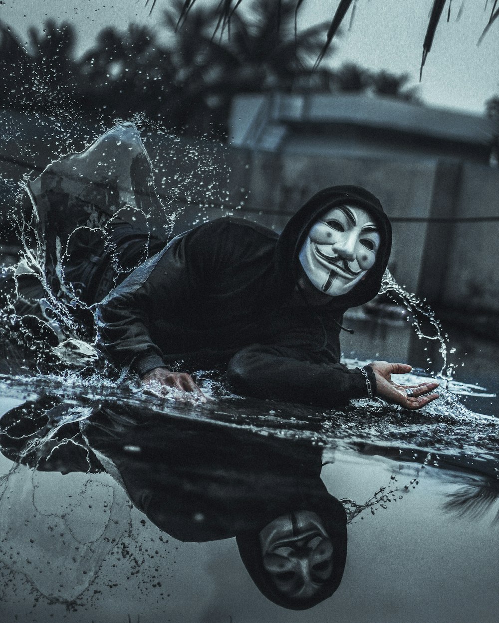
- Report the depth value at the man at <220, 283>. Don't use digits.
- seven feet
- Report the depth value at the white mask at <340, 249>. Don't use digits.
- seven feet
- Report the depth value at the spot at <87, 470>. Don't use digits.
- five feet
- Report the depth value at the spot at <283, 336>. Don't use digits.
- seven feet
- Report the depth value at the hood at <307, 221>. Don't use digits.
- seven feet
